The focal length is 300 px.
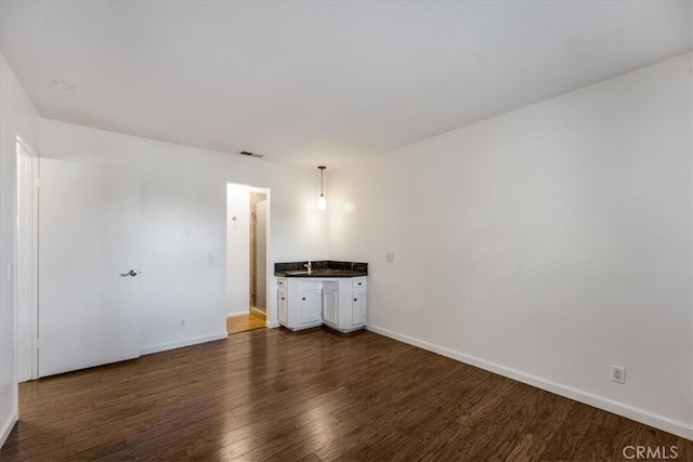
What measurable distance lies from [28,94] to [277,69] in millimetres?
2243

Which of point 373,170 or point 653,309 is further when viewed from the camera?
point 373,170

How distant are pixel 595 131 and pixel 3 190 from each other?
4414 millimetres

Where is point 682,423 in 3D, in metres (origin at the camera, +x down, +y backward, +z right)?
(1.31, -2.01, 2.29)

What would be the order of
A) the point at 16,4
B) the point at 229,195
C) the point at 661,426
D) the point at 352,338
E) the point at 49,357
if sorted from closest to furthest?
the point at 16,4 → the point at 661,426 → the point at 49,357 → the point at 352,338 → the point at 229,195

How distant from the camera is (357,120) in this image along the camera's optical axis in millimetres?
3102

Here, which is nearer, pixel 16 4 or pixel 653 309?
pixel 16 4

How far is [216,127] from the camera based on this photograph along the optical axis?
3.27 meters

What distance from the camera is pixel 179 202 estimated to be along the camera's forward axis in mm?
3850

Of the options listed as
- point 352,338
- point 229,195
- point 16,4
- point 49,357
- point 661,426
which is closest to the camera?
point 16,4

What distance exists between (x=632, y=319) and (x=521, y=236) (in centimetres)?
99

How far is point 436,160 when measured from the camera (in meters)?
3.60

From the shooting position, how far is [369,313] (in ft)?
14.8

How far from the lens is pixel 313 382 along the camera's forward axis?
111 inches

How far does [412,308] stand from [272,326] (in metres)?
2.18

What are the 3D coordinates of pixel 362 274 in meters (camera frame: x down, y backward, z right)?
(0.66, -4.50, 0.24)

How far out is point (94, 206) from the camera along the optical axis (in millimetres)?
3205

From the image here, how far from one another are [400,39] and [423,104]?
3.20 ft

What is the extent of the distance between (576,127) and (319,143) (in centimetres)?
265

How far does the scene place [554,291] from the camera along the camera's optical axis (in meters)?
2.61

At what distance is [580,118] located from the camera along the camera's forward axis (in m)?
2.49

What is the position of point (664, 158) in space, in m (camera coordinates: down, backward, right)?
(-0.52, -2.12, 2.28)

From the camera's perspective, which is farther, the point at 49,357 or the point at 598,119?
the point at 49,357
